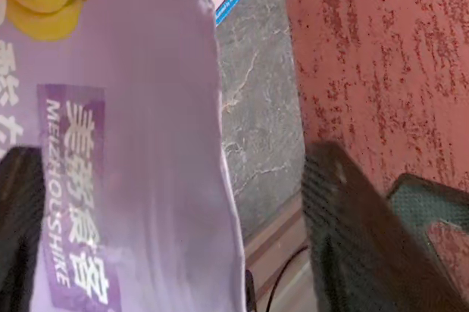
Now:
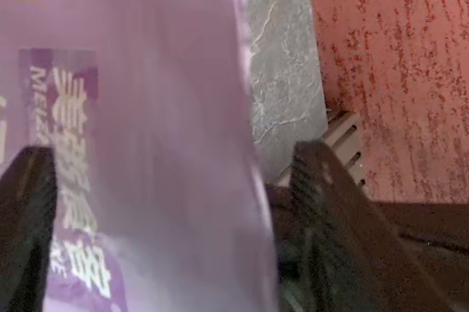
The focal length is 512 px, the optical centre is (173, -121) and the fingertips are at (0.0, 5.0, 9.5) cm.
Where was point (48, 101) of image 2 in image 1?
[60, 130]
